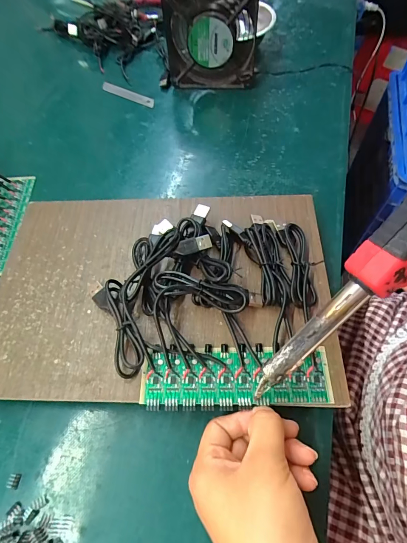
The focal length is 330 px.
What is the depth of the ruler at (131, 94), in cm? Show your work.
Edges: (102, 85), (154, 104)
Physical size: about 8.2 cm
Size in the image = sqrt((154 - 102)^2 + (104 - 85)^2) = 55 px
Depth = focal length * physical size / size in the image = 330 * 8.2 / 55 = 49.2 cm
